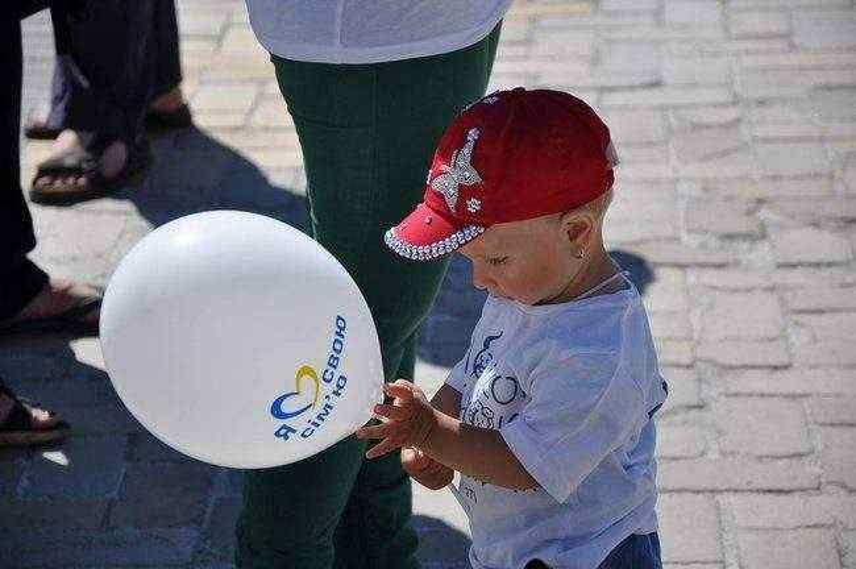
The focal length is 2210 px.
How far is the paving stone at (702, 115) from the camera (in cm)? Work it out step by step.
Endpoints: (669, 117), (743, 115)
True span ≈ 25.8 cm
Apparent span = √((743 - 669)² + (117 - 115)²) = 74 px
Distance = focal length · true span / apparent span = 2210 · 25.8 / 74 = 770.5 cm
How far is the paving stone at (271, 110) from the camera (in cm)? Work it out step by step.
Endpoints: (251, 119), (291, 119)
True span ≈ 14.7 cm
Apparent span = 291 - 251 = 40 px
Distance = focal length · true span / apparent span = 2210 · 14.7 / 40 = 812.2 cm
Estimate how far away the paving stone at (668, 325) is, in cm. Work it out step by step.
Endpoints: (651, 325), (690, 325)
True span ≈ 10.6 cm
Apparent span = 690 - 651 = 39 px
Distance = focal length · true span / apparent span = 2210 · 10.6 / 39 = 600.7 cm
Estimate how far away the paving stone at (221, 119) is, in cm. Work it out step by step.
Endpoints: (196, 120), (246, 118)
True span ≈ 18.0 cm
Apparent span = √((246 - 196)² + (120 - 118)²) = 50 px
Distance = focal length · true span / apparent span = 2210 · 18.0 / 50 = 795.6 cm
